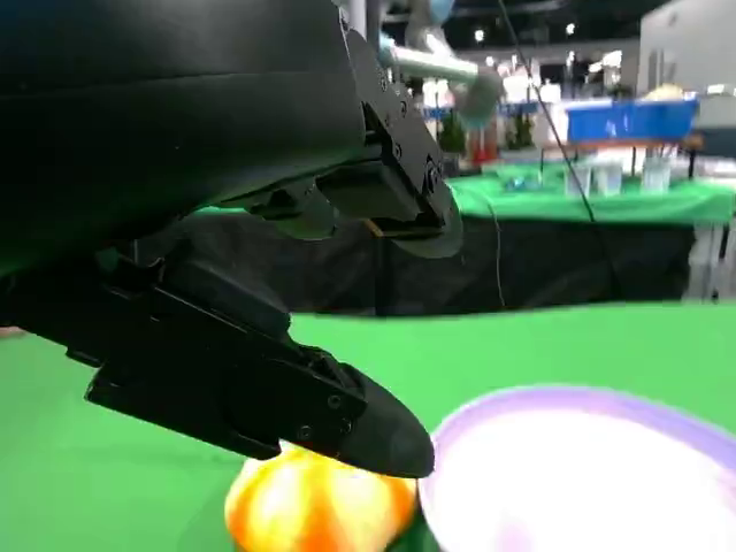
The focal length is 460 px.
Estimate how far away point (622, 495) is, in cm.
26.2
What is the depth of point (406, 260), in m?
0.917
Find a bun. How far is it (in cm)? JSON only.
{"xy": [316, 506], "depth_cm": 21.4}
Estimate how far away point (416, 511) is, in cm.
26.3
